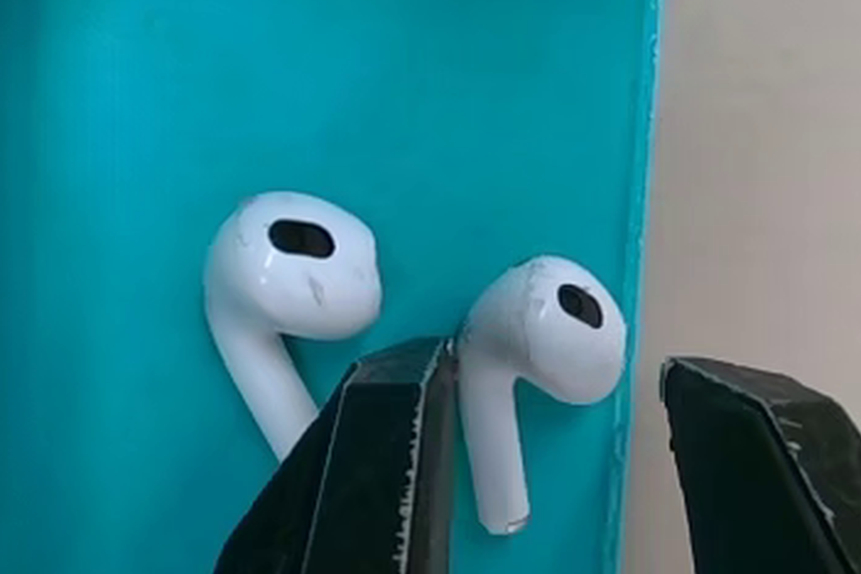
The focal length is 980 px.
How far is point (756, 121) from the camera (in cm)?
12.2
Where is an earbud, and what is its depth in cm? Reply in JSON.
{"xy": [293, 261], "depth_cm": 10.3}
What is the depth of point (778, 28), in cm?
12.0
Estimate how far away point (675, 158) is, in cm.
12.1
